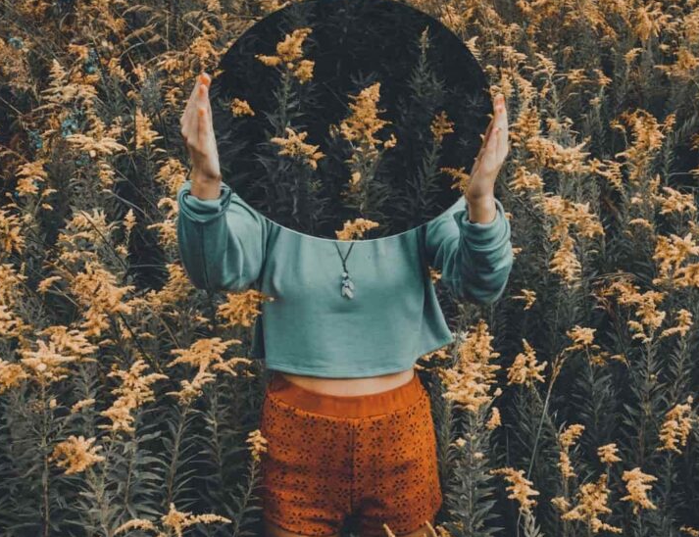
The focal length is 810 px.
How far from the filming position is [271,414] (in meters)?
2.40

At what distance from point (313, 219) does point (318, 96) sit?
0.30 meters

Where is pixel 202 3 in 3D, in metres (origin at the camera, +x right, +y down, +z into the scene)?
(-0.90, -1.63, 4.96)

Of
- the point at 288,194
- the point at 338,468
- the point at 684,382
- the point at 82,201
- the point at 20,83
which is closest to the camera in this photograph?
the point at 288,194

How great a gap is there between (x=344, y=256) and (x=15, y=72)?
298 centimetres

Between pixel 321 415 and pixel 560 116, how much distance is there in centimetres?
295

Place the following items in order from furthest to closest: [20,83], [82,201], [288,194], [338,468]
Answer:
[20,83] > [82,201] > [338,468] > [288,194]

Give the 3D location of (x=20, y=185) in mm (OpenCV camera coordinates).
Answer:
(-1414, -356, 3475)

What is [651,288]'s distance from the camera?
3544mm

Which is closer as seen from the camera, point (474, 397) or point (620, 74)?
point (474, 397)

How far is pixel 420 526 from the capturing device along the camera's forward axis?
245 cm

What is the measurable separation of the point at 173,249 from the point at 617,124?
236cm

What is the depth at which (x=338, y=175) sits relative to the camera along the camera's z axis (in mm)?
2003

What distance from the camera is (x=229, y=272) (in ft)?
7.12

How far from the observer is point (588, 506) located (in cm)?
224

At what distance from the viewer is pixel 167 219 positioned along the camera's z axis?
10.2 ft

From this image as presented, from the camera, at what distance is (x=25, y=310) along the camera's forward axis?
2.84 meters

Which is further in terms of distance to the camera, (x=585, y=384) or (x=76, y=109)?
(x=76, y=109)

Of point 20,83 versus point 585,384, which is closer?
point 585,384

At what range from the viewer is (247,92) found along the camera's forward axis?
78.2 inches

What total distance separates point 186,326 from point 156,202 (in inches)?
41.3

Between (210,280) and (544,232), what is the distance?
1.69 m

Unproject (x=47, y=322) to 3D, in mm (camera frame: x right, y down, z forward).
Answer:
(-1147, 207, 3078)
